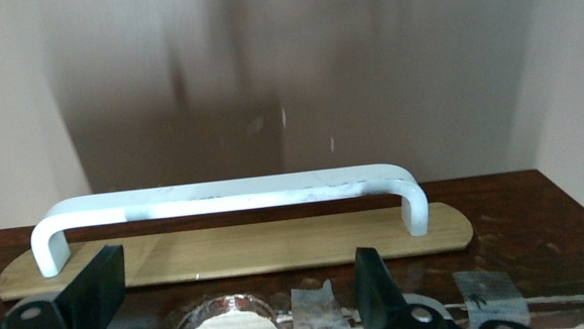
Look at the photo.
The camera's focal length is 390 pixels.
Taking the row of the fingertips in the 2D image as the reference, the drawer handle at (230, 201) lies above it.
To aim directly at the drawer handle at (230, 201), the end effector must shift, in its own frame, up.
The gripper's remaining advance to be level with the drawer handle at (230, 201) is 0.005 metres.
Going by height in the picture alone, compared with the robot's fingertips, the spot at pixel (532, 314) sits lower.
